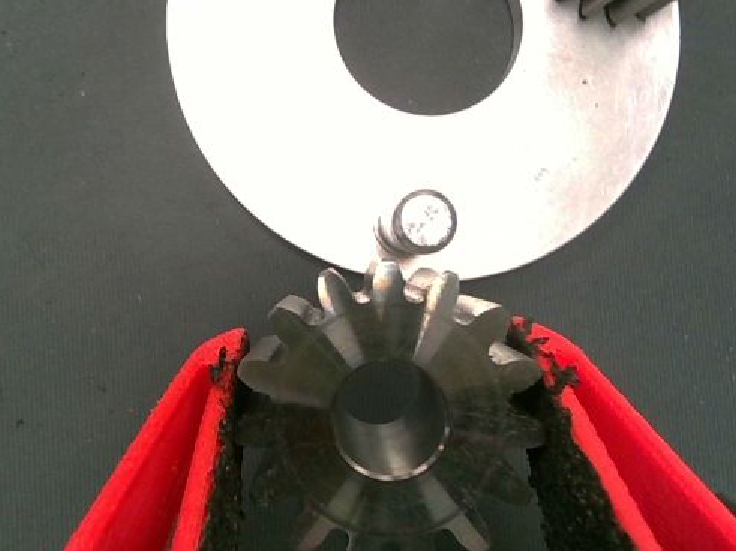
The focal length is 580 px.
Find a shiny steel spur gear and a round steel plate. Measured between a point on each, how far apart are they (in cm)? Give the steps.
Shiny steel spur gear: at (390, 449), depth ~ 8.0 cm
Round steel plate: at (314, 154), depth ~ 15.3 cm
Difference in the image plane ~ 4.8 cm
Depth difference = 15.3 - 8.0 = 7.3 cm
Distance = sqrt(difference in the image plane**2 + depth difference**2) = sqrt(4.8**2 + 7.3**2) = 8.7 cm
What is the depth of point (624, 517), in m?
0.06
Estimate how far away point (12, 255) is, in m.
0.15
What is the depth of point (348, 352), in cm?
7.7
